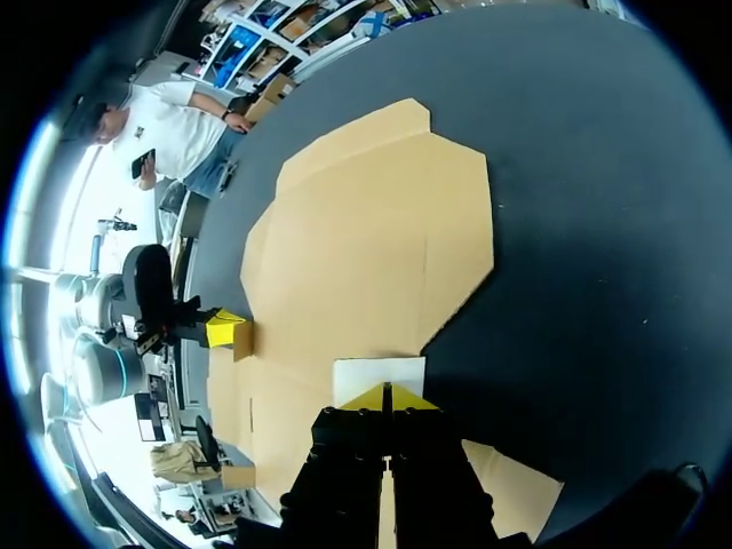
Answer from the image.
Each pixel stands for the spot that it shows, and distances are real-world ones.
* **line length pixel [230, 380] to pixel [429, 209]:** 28.4 centimetres
* **pixel [270, 482] z-depth:** 18.2 centimetres
* **pixel [193, 177] camera range:** 76.0 centimetres
